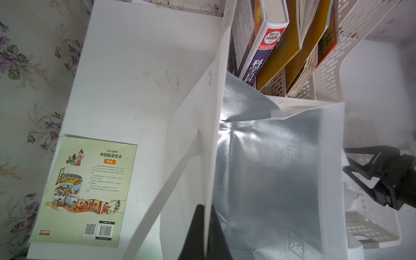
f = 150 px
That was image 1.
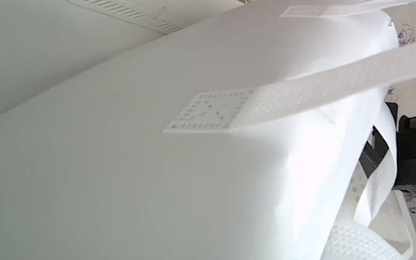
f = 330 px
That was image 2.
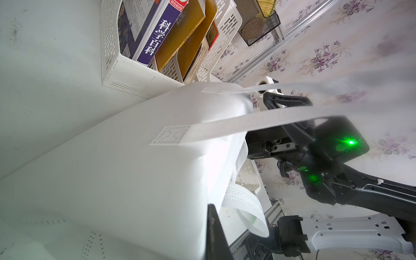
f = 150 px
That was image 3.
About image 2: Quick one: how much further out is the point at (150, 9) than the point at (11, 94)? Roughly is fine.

Depth-wise, the point at (150, 9) exceeds the point at (11, 94) by 7cm.

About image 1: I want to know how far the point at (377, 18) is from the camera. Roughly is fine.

The point at (377, 18) has a depth from the camera of 32cm.

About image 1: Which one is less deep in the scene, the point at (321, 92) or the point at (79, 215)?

Of the point at (321, 92) and the point at (79, 215), the one in front from the camera's view is the point at (79, 215).

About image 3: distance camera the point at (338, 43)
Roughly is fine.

The distance between the camera and the point at (338, 43) comes out to 70cm.

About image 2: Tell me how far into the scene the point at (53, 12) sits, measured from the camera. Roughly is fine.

The point at (53, 12) is at a depth of 34cm.

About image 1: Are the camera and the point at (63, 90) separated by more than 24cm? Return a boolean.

true

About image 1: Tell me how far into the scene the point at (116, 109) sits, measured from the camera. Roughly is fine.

Looking through the camera, the point at (116, 109) is about 41cm away.

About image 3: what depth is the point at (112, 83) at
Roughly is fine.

Measured from the camera, the point at (112, 83) is 32cm away.

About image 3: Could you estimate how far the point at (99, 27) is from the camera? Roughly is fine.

The distance between the lens and the point at (99, 27) is 38cm.

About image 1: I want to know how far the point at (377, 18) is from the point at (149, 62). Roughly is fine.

The point at (377, 18) and the point at (149, 62) are 57cm apart.

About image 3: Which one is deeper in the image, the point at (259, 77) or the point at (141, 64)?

Of the pair the point at (141, 64) and the point at (259, 77), the one farther out is the point at (259, 77).

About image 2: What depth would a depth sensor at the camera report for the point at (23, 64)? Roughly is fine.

The camera sees the point at (23, 64) at a depth of 31cm.

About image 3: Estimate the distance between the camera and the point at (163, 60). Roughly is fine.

The distance between the camera and the point at (163, 60) comes out to 33cm.

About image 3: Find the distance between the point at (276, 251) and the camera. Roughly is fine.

Measured from the camera, the point at (276, 251) is 42cm away.

